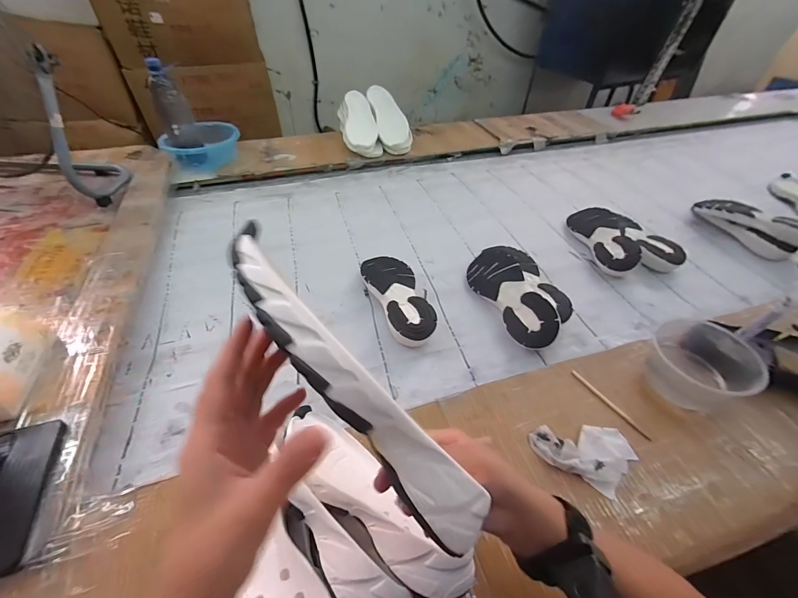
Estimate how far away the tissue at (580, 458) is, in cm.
45.0
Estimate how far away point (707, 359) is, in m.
0.483
